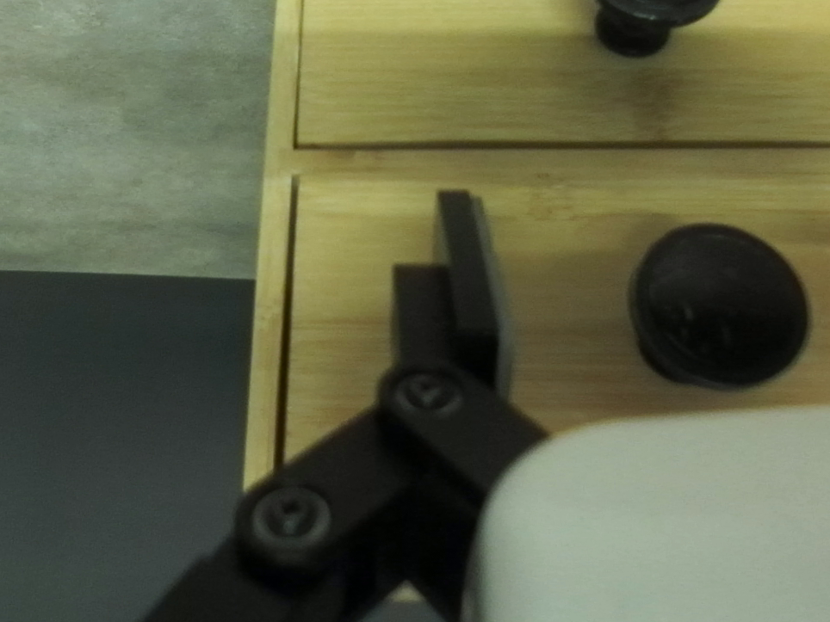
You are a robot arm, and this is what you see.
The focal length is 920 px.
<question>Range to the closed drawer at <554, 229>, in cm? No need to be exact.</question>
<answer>20 cm.</answer>
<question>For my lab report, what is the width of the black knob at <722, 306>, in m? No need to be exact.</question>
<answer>0.03 m.</answer>
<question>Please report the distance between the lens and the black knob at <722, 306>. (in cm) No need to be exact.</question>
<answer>17 cm.</answer>
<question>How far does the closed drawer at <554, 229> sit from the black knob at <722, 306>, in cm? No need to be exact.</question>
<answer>4 cm.</answer>
